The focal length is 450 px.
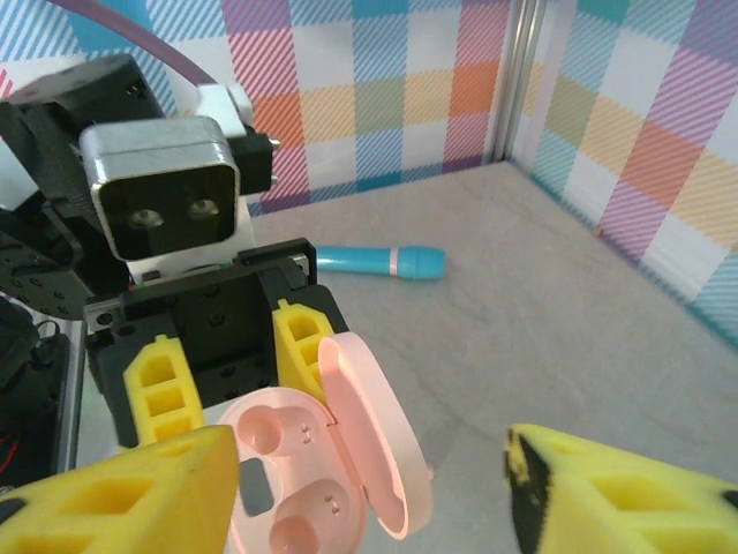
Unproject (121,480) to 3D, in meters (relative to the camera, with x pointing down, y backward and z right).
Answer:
(0.032, -0.071, -0.038)

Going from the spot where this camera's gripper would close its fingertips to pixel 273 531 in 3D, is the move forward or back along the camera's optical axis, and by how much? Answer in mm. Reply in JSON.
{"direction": "forward", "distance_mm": 30}

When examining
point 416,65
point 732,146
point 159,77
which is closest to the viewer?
point 732,146

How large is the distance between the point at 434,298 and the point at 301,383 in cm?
43.7

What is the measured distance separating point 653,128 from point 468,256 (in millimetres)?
284

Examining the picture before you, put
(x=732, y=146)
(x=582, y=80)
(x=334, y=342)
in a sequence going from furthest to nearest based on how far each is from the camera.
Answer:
1. (x=582, y=80)
2. (x=732, y=146)
3. (x=334, y=342)

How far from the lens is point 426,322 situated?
21.92 inches

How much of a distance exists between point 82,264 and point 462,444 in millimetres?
362

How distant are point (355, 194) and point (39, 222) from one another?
1.814 ft

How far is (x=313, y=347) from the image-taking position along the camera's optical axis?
0.551ft

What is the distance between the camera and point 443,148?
2.759ft

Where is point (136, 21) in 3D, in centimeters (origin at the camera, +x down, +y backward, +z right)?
(-31.1, -54.3, -27.5)

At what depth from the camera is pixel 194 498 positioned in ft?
0.24

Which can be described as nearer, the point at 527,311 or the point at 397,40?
the point at 527,311

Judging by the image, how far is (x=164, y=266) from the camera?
0.605ft

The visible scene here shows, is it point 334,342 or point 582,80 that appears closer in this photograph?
point 334,342

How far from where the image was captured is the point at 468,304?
57.9cm

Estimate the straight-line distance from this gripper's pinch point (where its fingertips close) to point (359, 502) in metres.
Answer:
0.05

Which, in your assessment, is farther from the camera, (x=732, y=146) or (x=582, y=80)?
(x=582, y=80)

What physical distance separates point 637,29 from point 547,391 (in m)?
0.47

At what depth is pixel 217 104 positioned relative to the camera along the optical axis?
0.16 m

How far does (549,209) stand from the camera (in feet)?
2.38

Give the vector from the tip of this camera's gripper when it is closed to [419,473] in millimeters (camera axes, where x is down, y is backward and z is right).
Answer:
(12, -17, 12)

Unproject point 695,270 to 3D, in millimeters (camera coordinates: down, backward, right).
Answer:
(-10, -569, 422)

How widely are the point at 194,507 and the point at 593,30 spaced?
758 mm

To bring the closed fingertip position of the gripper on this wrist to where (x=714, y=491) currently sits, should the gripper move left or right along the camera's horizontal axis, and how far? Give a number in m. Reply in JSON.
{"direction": "right", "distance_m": 0.048}

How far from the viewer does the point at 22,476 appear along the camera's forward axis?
417 millimetres
